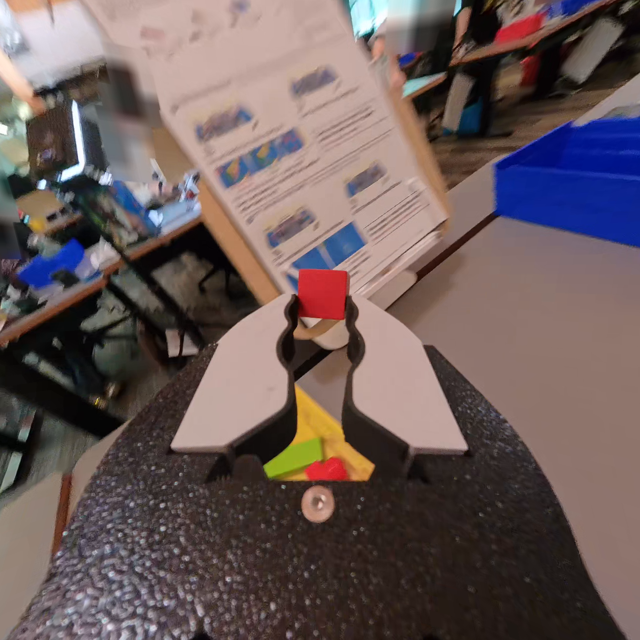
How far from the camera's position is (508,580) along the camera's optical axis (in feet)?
0.133

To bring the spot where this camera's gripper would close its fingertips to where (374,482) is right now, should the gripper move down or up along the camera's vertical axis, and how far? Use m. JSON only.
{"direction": "down", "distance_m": 0.043}

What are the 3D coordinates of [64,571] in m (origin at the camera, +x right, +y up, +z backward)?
(-0.042, -0.041, -0.044)

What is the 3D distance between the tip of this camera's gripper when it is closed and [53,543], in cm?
51.3

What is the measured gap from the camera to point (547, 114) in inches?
109.78

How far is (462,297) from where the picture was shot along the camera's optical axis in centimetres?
44.1

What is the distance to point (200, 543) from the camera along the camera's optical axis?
1.74 inches

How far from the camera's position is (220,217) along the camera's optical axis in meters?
0.302

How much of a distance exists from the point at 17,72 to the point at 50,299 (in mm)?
5257

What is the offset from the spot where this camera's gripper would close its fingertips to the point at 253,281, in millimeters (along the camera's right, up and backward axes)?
(-79, 34, -177)

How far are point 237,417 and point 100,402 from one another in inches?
85.94

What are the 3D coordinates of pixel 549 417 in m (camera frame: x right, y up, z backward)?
(0.244, -0.104, -0.285)

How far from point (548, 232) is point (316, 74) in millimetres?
467

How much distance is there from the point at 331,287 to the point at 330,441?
9.09 inches

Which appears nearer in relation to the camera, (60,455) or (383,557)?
(383,557)

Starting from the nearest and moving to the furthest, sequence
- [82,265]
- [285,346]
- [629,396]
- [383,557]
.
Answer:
[383,557], [285,346], [629,396], [82,265]

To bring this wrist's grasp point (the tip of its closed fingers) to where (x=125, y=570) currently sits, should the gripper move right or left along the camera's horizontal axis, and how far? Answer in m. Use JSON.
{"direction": "left", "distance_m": 0.030}

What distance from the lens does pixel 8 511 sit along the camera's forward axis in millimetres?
416

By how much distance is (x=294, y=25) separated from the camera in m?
0.329

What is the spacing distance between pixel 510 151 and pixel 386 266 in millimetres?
3031

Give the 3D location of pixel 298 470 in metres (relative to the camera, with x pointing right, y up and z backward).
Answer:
(-0.025, -0.177, -0.316)

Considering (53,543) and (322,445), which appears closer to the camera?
(322,445)

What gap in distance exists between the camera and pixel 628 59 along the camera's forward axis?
292.9 cm

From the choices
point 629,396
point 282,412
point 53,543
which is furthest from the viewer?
point 53,543

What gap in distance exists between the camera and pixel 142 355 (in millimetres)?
1981

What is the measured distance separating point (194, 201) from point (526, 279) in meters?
1.687

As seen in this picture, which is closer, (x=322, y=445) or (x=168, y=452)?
(x=168, y=452)
